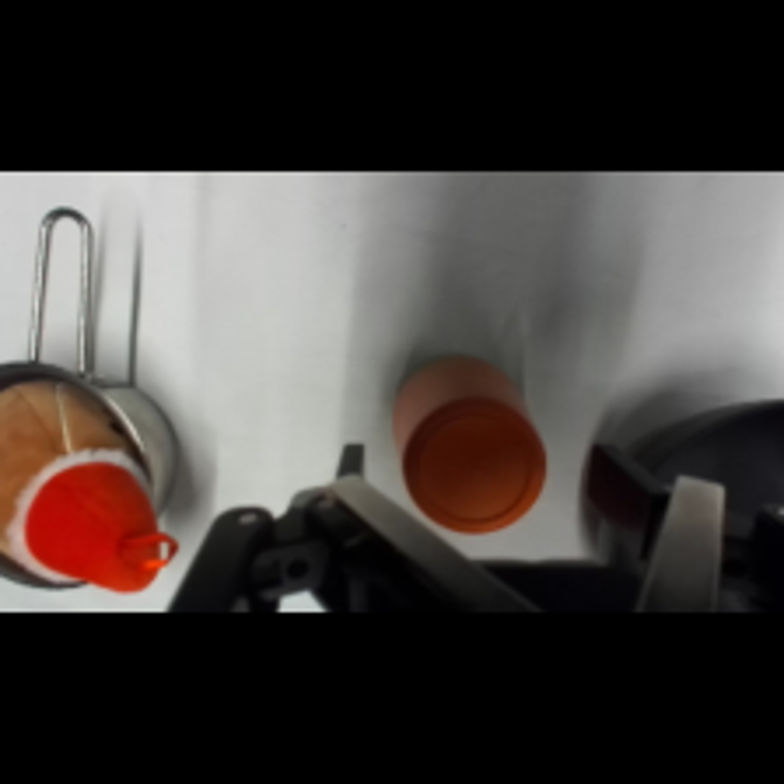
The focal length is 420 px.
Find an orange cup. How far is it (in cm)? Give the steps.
Location: (474, 460)
Endpoints: (405, 473), (527, 420)
Apparent size = √((527 − 405)² + (473 − 420)²) = 133 px
Actual size ≈ 5.4 cm
Distance = focal length × actual size ÷ apparent size = 420 × 5.4 ÷ 133 = 17.1 cm
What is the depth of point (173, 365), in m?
0.27
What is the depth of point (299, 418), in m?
0.27
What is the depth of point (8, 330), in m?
0.27
